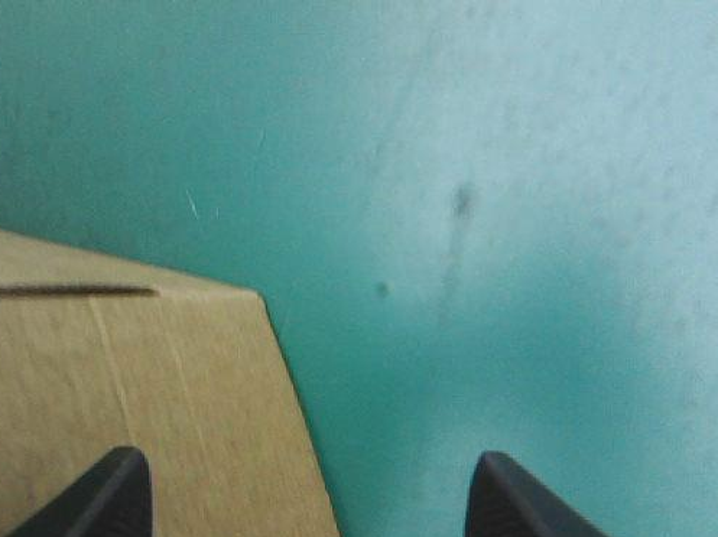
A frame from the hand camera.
How do I get my jaws over to the box @ (5,357)? Need all three directions. Use cm. Leave out the unit. Count left and down and forward as positive.
+6, -2, +2
